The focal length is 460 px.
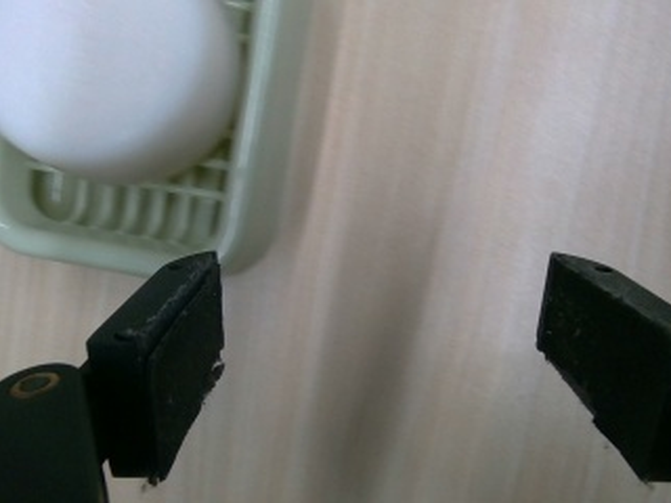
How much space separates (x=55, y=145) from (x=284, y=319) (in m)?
0.088

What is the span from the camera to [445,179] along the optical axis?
15.4 cm

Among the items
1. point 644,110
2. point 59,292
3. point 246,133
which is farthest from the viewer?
point 59,292

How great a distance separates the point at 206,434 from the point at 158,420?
0.370 ft

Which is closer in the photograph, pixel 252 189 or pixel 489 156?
pixel 252 189

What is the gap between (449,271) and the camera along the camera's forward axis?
0.157 meters

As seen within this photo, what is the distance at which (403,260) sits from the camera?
0.158 meters

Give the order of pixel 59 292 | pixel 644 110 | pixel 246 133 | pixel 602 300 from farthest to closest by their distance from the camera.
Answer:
pixel 59 292 > pixel 644 110 > pixel 246 133 > pixel 602 300

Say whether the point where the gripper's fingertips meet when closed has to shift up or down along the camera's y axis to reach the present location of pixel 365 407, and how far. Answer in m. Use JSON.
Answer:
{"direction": "down", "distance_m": 0.049}

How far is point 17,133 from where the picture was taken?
0.362 ft

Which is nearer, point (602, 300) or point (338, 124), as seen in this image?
point (602, 300)

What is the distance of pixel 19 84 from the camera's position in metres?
0.107

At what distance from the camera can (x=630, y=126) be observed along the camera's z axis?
0.148 metres

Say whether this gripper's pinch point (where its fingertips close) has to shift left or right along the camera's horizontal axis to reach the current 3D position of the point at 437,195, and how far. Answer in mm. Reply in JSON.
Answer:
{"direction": "right", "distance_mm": 24}

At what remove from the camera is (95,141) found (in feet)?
0.358

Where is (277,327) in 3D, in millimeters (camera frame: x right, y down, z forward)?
(-21, 28, 164)

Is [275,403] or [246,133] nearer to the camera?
[246,133]

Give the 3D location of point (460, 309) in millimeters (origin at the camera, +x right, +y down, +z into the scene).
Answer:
(43, 20, 158)

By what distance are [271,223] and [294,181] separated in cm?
1.7

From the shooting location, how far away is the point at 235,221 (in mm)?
126

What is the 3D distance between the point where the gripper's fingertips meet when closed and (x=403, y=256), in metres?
0.047

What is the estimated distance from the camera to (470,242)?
156 millimetres

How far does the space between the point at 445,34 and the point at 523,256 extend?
79 millimetres

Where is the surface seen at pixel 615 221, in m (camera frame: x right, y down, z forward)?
(0.094, -0.010, 0.151)

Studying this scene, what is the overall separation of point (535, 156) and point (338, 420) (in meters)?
0.115

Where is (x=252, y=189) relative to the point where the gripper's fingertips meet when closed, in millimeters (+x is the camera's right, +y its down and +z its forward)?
(-34, -25, 14)
